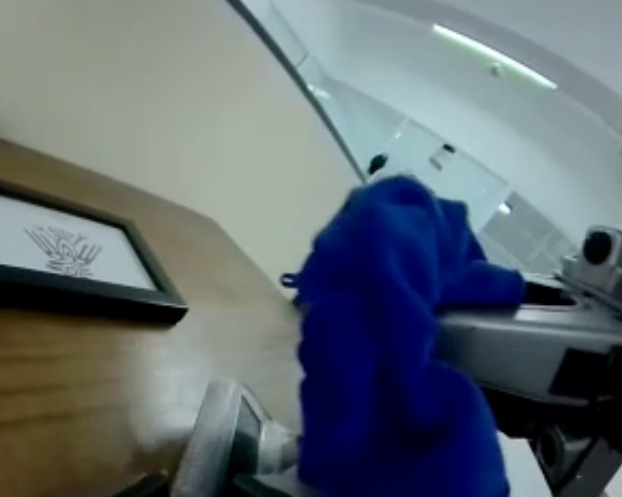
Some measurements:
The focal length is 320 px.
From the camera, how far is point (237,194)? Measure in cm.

56.4 centimeters

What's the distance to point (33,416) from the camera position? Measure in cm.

7.8 centimeters

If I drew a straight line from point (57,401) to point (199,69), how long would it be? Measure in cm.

40.2 centimeters

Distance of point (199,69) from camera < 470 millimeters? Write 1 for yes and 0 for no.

1

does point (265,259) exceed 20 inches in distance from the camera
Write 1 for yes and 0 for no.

1

